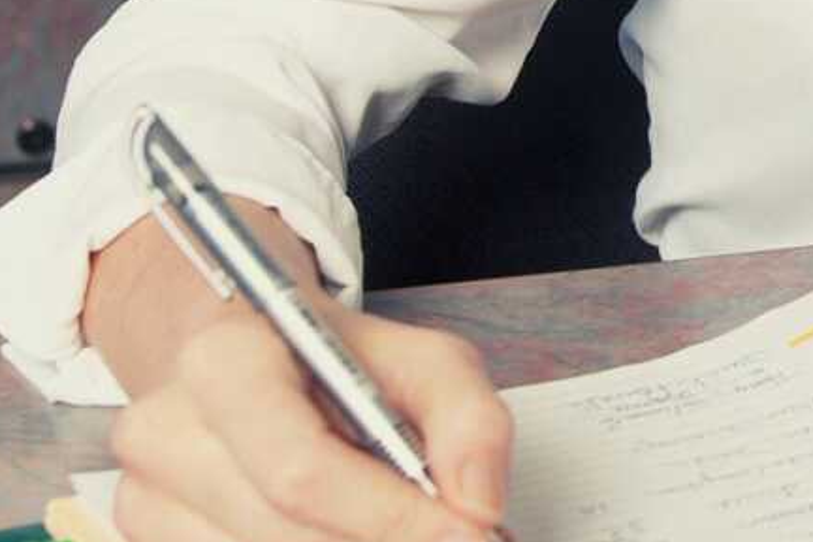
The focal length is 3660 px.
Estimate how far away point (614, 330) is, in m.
0.88
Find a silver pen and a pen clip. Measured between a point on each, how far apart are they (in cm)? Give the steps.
Silver pen: at (288, 317), depth ≈ 72.2 cm
Pen clip: at (162, 200), depth ≈ 74.9 cm
Offset in the image plane ≈ 3.8 cm
Depth offset = 74.9 - 72.2 = 2.7 cm
Total distance = √(offset in the image plane² + depth offset²) = √(3.8² + 2.7²) = 4.7 cm
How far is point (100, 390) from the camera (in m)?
0.84
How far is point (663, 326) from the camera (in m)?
0.88
